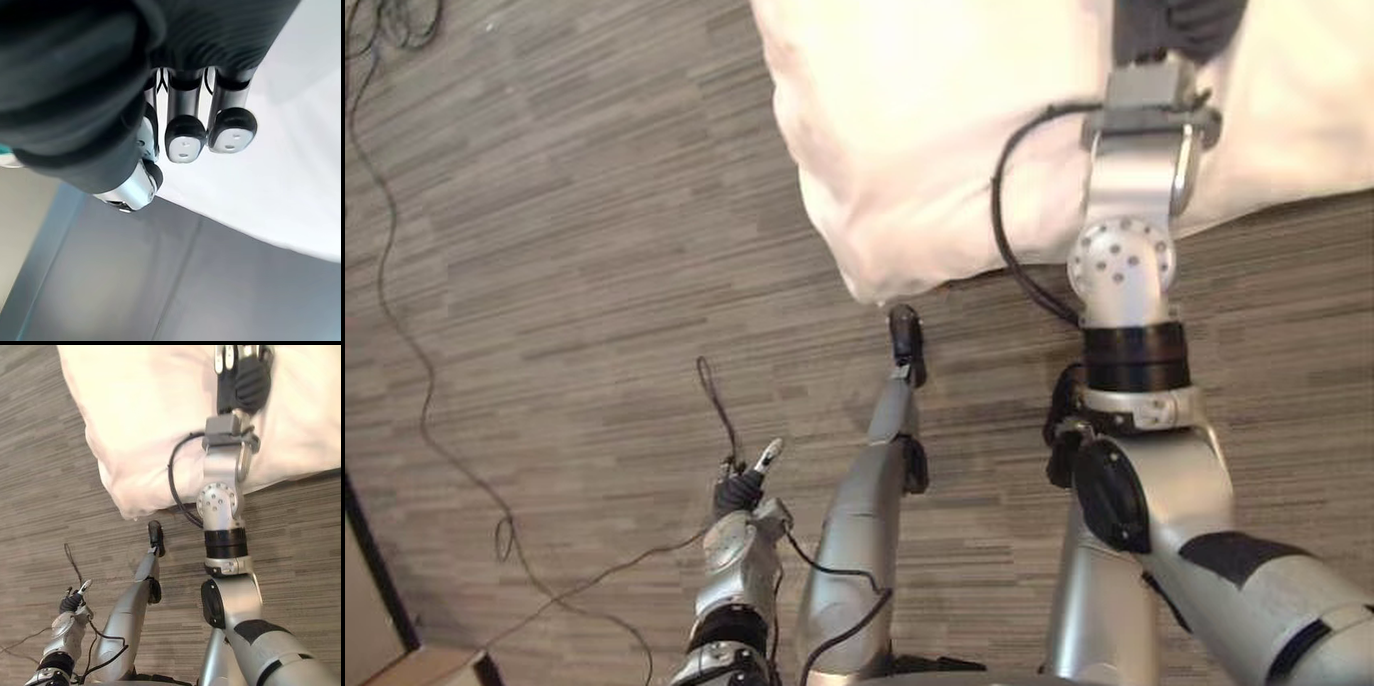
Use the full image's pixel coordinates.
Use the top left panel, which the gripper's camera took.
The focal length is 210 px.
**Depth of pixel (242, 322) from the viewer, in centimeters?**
Around 84.7 cm

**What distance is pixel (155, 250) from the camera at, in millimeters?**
Around 979 mm

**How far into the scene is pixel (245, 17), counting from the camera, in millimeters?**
Around 64 mm

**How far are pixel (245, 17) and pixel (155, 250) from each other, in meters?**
Around 1.009 m

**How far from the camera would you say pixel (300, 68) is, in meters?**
Around 0.205 m

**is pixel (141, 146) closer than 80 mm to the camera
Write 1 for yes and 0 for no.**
0

